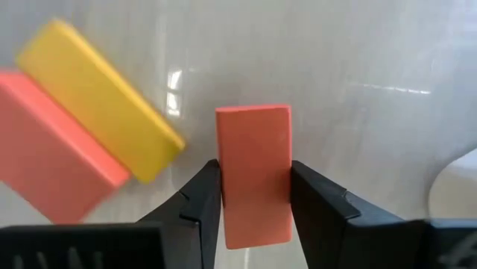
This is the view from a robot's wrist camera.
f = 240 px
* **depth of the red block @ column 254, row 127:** 93 mm
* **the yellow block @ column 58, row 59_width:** 25 mm
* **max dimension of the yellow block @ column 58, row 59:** 73 mm
